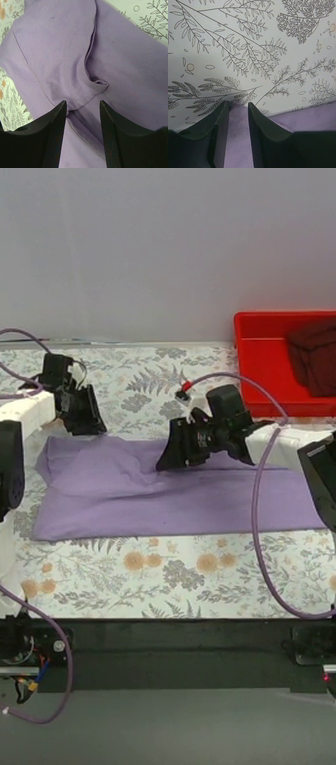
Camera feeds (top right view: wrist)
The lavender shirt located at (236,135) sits 164 millimeters from the camera.
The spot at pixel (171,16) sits 104 millimeters from the camera.
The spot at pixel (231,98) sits 150 millimeters from the camera.
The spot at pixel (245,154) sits 183 millimeters from the camera.
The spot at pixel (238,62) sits 141 millimeters from the camera.
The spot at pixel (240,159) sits 181 millimeters from the camera.
